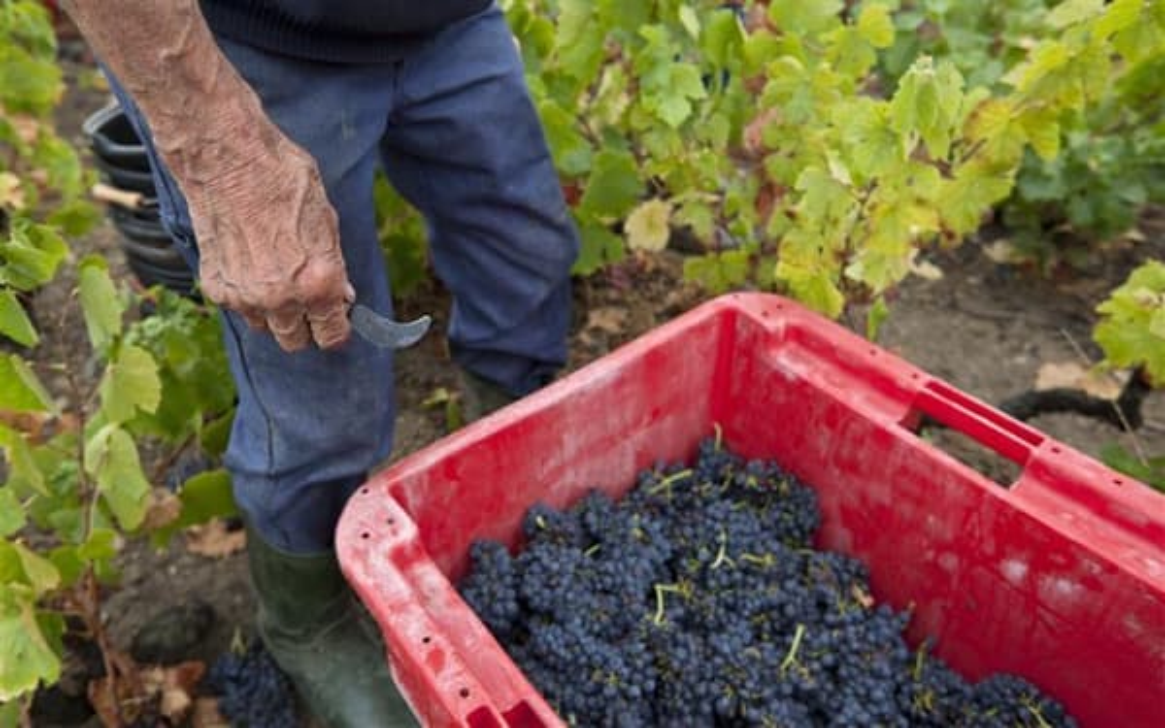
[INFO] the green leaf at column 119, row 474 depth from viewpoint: 37.8 in
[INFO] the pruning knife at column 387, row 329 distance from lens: 33.7 in
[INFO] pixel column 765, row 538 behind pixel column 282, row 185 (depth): 8.2 in
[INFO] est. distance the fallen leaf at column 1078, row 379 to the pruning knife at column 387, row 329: 32.6 in
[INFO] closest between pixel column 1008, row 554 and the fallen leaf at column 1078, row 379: pixel column 1008, row 554
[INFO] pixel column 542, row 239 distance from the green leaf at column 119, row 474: 13.7 in
